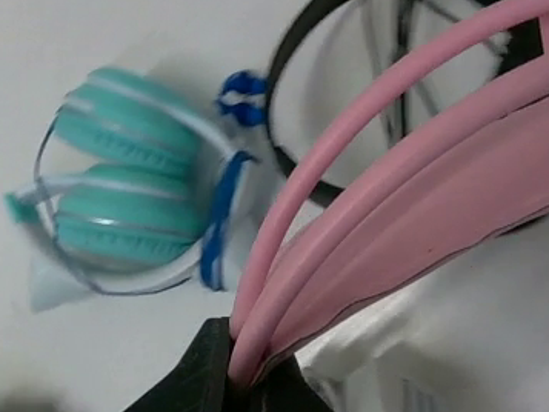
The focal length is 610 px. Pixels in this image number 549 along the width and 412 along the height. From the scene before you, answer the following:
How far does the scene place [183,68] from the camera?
1.399 feet

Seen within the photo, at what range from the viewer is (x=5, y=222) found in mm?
466

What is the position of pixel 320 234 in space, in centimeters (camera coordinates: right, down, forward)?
(0.7, 0.5, 9.7)

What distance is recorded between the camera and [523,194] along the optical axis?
0.096 metres

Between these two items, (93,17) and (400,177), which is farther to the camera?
(93,17)

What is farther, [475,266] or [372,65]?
[372,65]

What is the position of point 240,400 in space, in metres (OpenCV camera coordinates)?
(-0.006, 0.034, 0.103)

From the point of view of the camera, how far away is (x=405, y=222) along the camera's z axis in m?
0.102

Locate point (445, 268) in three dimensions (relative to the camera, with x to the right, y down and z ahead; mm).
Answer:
(101, 37, 354)

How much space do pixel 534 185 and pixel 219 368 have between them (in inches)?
2.44

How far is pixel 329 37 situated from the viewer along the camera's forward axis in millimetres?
393

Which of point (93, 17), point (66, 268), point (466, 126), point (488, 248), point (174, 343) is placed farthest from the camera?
point (93, 17)

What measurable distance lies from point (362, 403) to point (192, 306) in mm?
158

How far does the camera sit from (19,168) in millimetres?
467

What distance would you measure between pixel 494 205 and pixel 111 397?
1.256ft

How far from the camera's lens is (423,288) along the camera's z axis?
1.172ft

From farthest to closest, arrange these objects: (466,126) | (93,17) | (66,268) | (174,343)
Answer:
(93,17) → (174,343) → (66,268) → (466,126)

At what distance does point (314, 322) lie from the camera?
10.4 centimetres

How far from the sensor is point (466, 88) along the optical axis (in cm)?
36.1

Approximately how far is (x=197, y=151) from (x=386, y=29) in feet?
0.448

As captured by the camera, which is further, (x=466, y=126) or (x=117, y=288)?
(x=117, y=288)

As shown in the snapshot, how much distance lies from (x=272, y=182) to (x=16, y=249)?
0.214m

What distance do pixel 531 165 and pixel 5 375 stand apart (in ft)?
1.495
